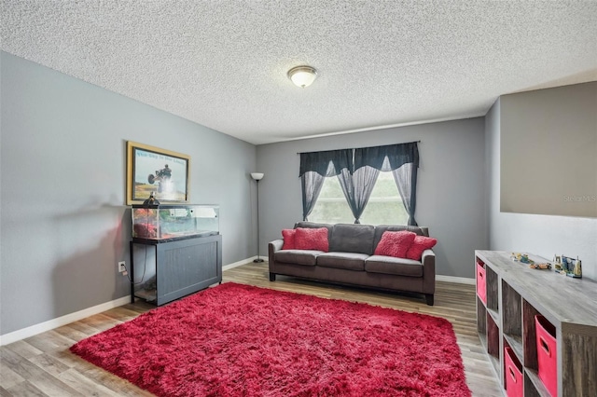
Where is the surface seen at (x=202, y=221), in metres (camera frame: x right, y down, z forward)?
(-1.33, 0.32, 3.62)

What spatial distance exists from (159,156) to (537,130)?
4.61 meters

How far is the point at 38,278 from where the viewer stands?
239cm

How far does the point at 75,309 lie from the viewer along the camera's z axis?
2631 mm

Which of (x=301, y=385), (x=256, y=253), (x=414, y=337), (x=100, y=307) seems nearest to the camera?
(x=301, y=385)

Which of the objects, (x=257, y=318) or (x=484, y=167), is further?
(x=484, y=167)

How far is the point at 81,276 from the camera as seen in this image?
270 centimetres

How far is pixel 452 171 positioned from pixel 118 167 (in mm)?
4565

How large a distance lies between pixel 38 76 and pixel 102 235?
5.34ft

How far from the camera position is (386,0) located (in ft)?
5.41

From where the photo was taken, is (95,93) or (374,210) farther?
(374,210)

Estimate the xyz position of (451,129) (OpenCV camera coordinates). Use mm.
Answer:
(2349, -1064, 3980)

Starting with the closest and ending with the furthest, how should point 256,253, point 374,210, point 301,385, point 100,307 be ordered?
point 301,385 < point 100,307 < point 374,210 < point 256,253

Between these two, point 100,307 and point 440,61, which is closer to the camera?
point 440,61

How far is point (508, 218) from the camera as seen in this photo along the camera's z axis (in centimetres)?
283

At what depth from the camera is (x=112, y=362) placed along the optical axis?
6.17ft

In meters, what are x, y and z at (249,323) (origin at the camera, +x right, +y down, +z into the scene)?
(-0.47, 1.21, 2.50)

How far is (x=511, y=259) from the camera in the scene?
1.93 metres

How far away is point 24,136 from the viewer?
91.4 inches

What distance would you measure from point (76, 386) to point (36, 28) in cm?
251

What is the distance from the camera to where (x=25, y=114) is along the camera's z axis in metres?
2.34

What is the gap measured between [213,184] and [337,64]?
2.90m

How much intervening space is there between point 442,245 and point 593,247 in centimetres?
271
